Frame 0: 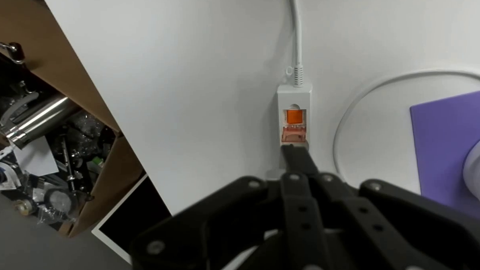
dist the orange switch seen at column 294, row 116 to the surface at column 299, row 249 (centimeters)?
34.1

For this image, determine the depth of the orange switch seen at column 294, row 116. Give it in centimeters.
40.7

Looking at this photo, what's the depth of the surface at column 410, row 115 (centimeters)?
40.6

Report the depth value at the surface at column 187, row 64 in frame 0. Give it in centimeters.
45.1

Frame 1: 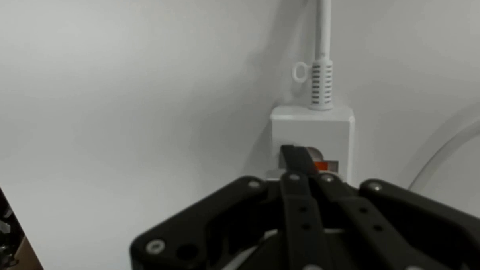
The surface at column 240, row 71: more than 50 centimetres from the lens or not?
nope

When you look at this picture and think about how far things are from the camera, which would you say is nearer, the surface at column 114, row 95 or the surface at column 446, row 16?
surface at column 446, row 16

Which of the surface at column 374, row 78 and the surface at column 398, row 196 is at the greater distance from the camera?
surface at column 374, row 78

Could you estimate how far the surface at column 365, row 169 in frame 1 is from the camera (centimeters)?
20.1

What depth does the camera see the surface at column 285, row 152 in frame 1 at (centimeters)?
15.8

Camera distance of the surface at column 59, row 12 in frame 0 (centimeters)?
46.7

